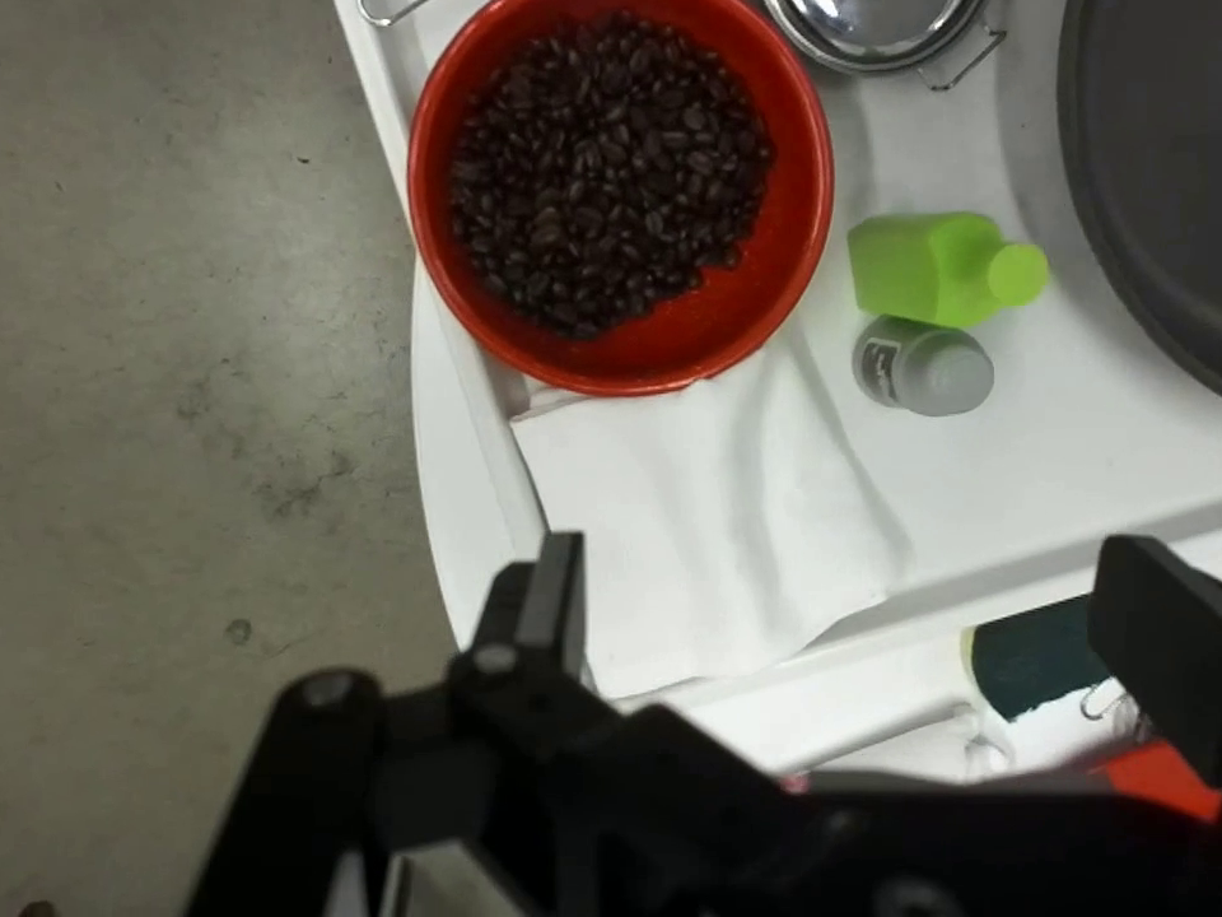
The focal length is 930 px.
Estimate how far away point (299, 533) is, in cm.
121.7
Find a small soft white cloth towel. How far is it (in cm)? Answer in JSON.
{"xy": [722, 536], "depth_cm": 41.4}
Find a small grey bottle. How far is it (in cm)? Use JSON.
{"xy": [924, 368], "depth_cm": 37.0}
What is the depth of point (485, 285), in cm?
38.5
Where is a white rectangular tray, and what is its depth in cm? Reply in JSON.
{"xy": [1027, 457], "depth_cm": 44.9}
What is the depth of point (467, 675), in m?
0.111
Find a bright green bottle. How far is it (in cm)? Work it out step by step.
Location: (946, 268)
Edge pixels: (946, 213), (951, 329)
Size in pixels = sqrt((951 - 946)**2 + (329 - 213)**2) = 116 px
Actual size ~ 4.2 cm
Distance = focal length * actual size / size in pixels = 930 * 4.2 / 116 = 33.7 cm
